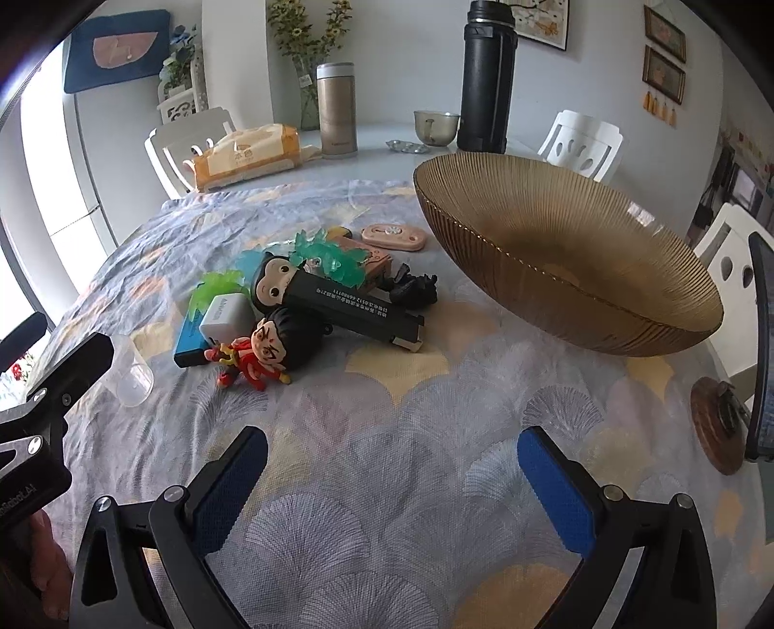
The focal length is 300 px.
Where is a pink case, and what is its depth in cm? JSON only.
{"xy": [394, 235], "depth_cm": 24.5}
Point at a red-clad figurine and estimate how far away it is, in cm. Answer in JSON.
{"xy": [258, 352], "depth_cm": 14.5}
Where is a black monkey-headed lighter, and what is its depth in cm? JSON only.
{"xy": [339, 302], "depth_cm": 16.0}
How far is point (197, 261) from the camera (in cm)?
24.5
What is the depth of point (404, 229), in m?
0.252
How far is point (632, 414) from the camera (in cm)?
13.9
